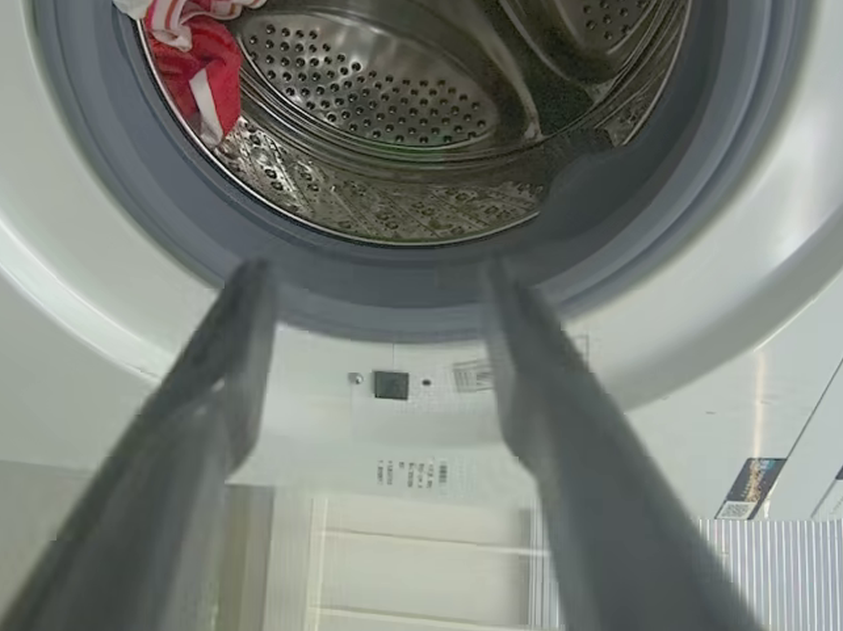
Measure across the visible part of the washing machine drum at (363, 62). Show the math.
Real size ~ 34.5 cm
Edge pixels: (46, 62), (785, 62)
Size in the image = 785 - 46 = 739 px
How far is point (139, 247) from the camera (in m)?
0.378
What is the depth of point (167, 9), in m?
0.401
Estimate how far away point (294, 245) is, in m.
0.415
